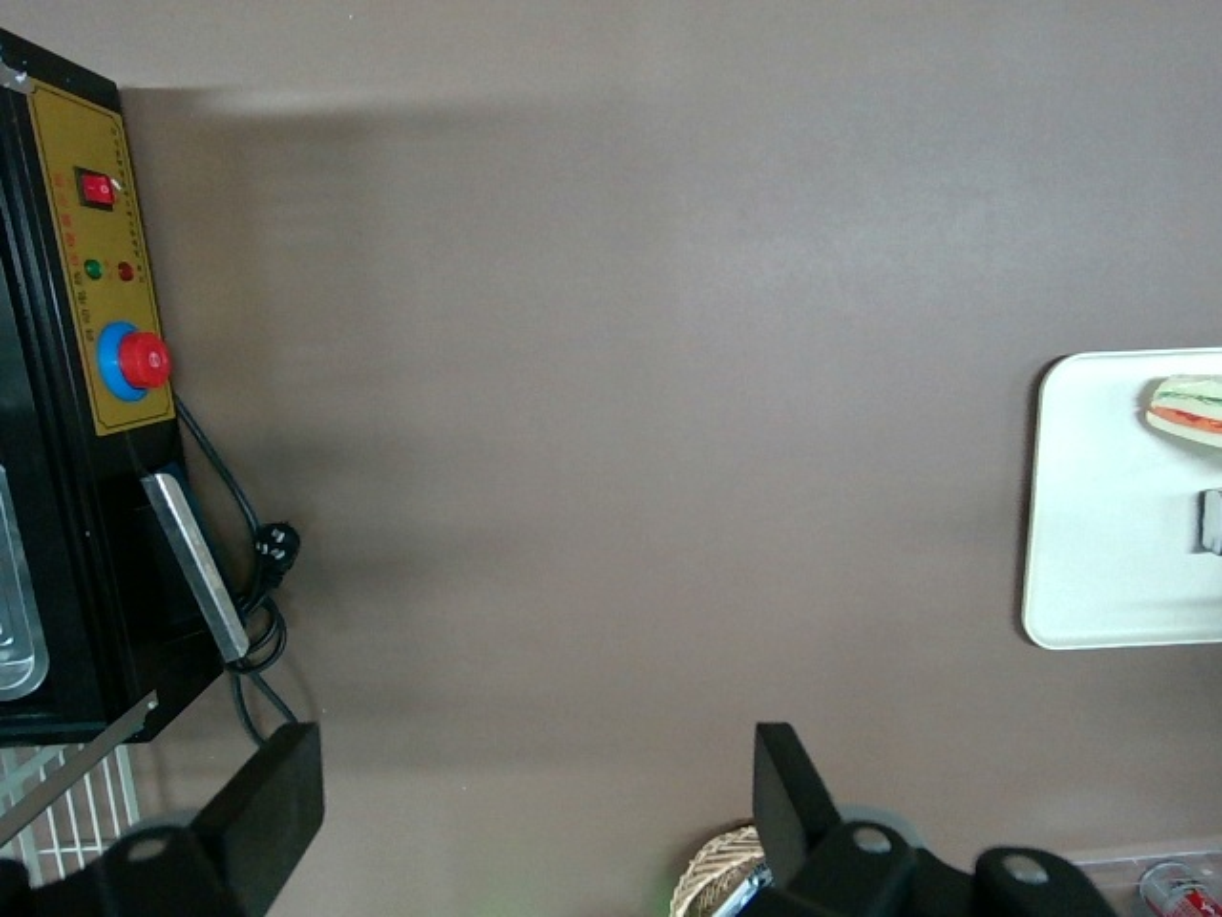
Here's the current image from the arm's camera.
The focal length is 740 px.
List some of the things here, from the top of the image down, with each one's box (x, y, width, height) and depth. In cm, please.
- black toaster oven: [0, 31, 221, 714], 46.2 cm
- white rectangular tray: [1023, 348, 199, 302], 61.5 cm
- black power cord: [176, 395, 124, 350], 57.8 cm
- white wire rack: [0, 745, 139, 141], 64.0 cm
- wicker basket: [670, 825, 101, 92], 63.7 cm

